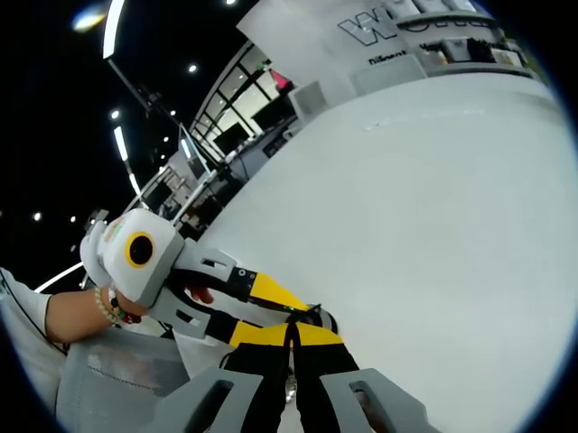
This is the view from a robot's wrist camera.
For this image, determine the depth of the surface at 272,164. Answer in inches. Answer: 25.9 inches
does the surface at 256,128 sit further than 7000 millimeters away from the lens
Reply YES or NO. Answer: NO
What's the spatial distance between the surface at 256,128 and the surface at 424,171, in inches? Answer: 161.0 inches
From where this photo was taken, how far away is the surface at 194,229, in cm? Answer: 353.6 centimeters
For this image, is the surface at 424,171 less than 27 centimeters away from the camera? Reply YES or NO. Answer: YES
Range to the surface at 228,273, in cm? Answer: 14.8 centimeters
